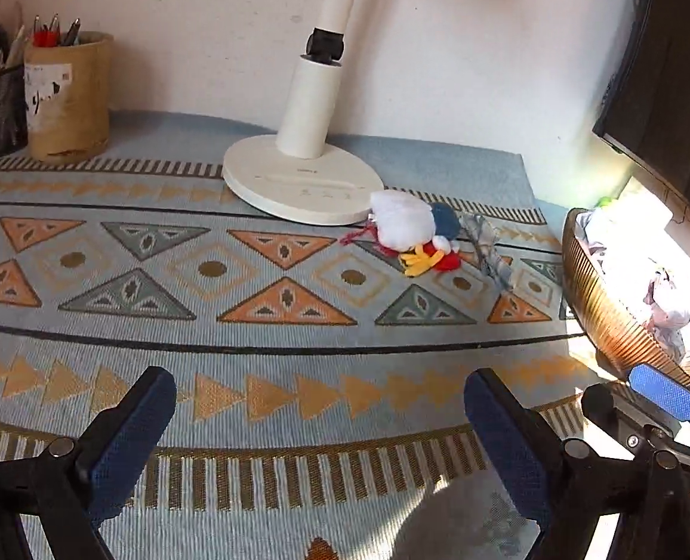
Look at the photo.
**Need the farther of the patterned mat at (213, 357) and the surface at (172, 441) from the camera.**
the patterned mat at (213, 357)

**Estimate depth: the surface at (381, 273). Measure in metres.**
0.276 m

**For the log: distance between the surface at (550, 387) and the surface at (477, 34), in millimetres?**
395 mm

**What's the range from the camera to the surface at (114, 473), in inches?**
2.5 in

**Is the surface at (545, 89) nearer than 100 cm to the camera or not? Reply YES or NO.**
YES

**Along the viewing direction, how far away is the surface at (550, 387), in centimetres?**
23.7 cm

